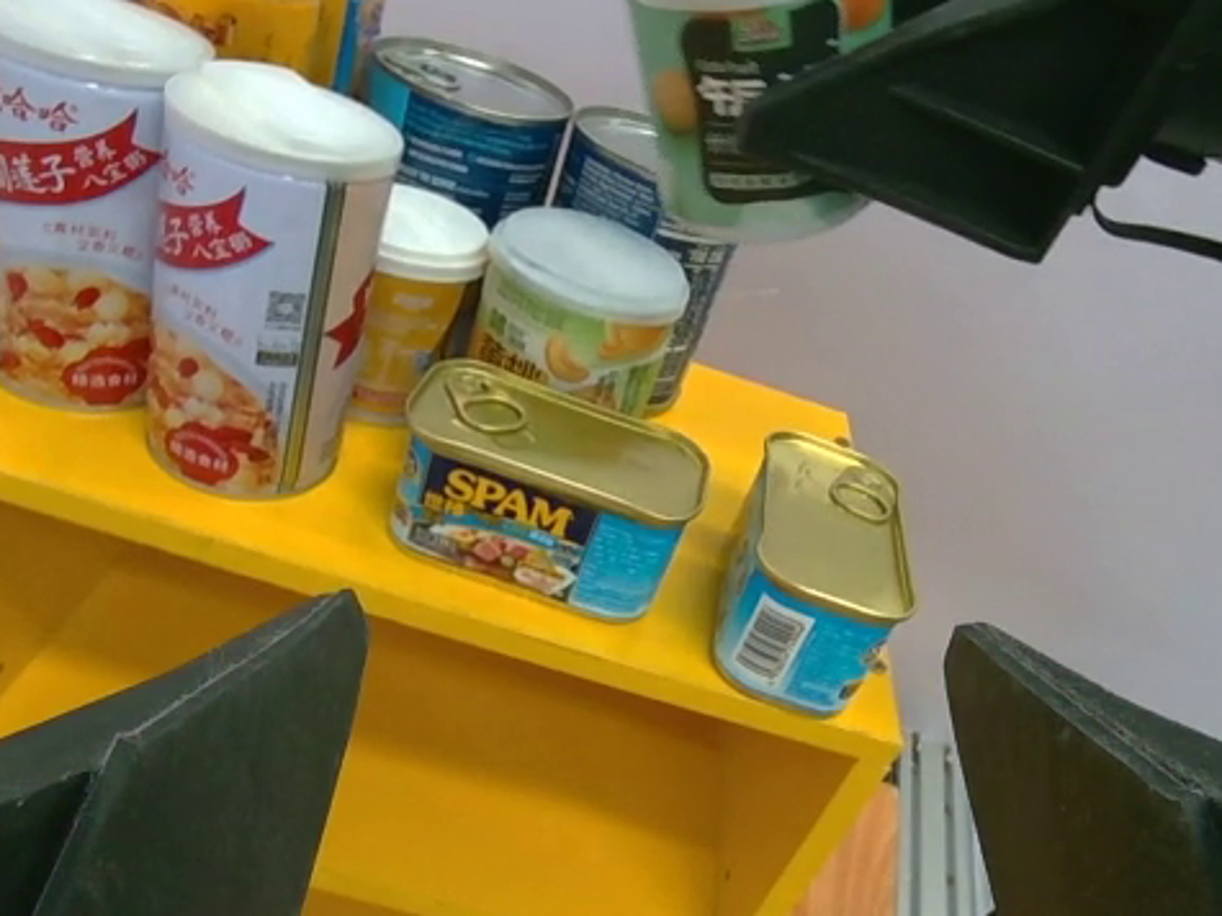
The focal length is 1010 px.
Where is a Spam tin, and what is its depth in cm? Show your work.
Position in the image: (541, 492)
Opposite edges: (409, 443), (677, 540)
Size in the image = sqrt((677 - 409)^2 + (540 - 443)^2) = 285 px
Real size: about 9.0 cm
Distance from the camera = focal length * real size / size in the image = 1010 * 9.0 / 285 = 31.9 cm
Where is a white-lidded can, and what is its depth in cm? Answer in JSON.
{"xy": [70, 63], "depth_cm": 27.7}
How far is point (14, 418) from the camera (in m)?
0.327
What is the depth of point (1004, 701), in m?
0.124
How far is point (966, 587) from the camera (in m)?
0.808
